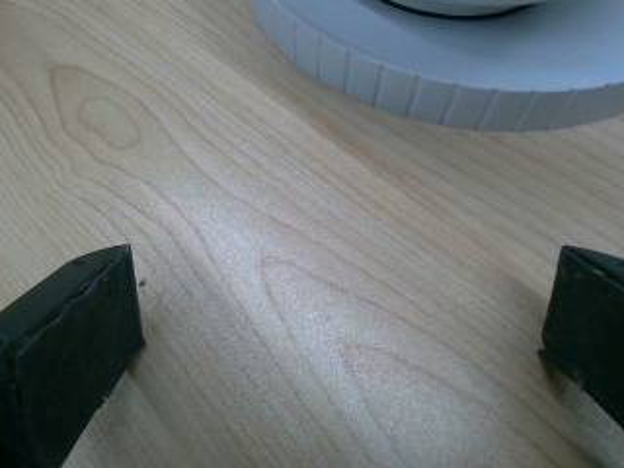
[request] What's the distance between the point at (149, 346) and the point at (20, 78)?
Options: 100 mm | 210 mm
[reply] 100 mm
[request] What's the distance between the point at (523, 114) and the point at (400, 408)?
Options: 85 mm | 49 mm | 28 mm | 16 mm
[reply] 85 mm
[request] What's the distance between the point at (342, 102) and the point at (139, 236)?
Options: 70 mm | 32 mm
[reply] 70 mm
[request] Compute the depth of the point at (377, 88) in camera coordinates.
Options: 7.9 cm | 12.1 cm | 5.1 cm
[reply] 12.1 cm
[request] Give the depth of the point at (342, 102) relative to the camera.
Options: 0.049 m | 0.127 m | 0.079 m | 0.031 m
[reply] 0.127 m
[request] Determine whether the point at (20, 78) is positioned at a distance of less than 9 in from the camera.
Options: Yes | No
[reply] Yes
